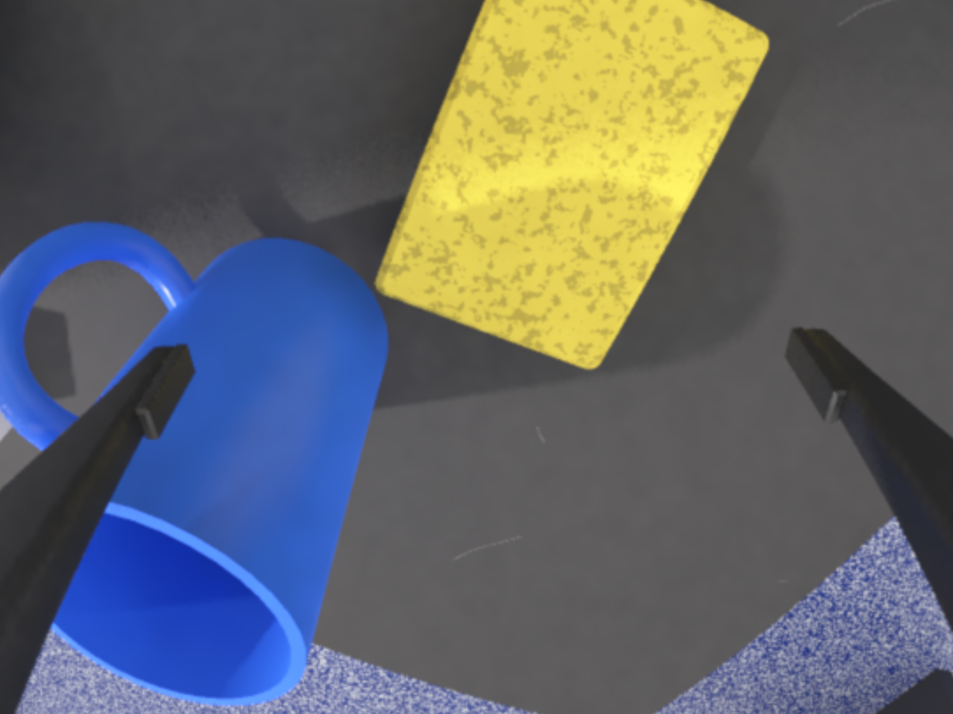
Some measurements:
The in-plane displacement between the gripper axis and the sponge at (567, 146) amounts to 1.9 cm to the right and 1.0 cm up.
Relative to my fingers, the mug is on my left.
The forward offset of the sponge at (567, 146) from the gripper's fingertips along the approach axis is 7.2 cm.
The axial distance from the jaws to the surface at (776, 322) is 9.3 cm.
